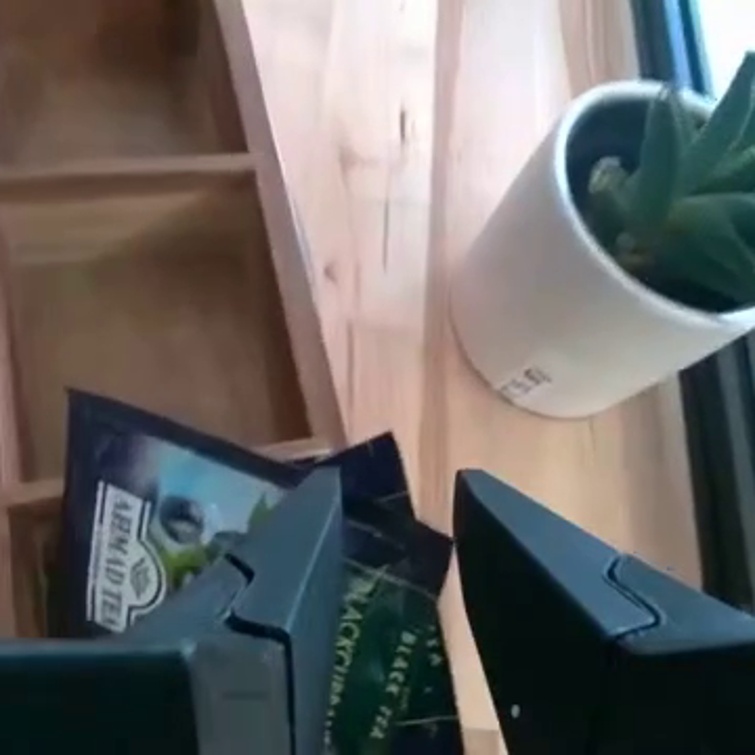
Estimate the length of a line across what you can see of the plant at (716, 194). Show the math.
Actual size ~ 5.5 cm
Edge pixels: (702, 309), (730, 85)
Size in the image = sqrt((730 - 702)**2 + (309 - 85)**2) = 226 px
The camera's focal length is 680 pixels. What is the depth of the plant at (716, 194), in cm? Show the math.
Depth = focal length * actual size / size in the image = 680 * 5.5 / 226 = 16.5 cm
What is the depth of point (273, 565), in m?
0.071
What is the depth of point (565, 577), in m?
0.068
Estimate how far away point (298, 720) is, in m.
0.064
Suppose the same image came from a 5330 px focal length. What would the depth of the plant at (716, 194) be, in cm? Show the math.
Depth = focal length * actual size / size in the image = 5330 * 5.5 / 226 = 129.7 cm
